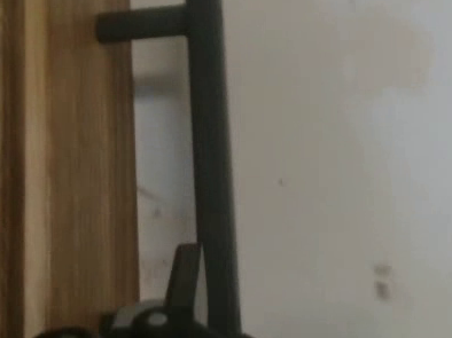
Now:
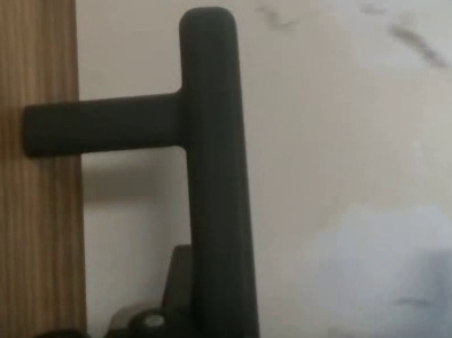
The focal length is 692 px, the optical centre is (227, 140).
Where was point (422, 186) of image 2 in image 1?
out of view
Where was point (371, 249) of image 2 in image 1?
out of view
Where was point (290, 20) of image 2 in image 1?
out of view
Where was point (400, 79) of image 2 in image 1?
out of view
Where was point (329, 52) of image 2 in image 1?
out of view
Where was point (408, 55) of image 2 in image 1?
out of view
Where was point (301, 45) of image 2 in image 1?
out of view
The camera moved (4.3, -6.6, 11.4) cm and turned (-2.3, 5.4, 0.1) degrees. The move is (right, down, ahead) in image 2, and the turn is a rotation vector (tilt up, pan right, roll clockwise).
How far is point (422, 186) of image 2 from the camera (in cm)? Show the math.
In image 1: out of view, so can't triangulate
Estimated depth ~ 23.0 cm
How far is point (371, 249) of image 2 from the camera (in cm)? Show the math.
In image 1: out of view, so can't triangulate
Estimated depth ~ 22.8 cm
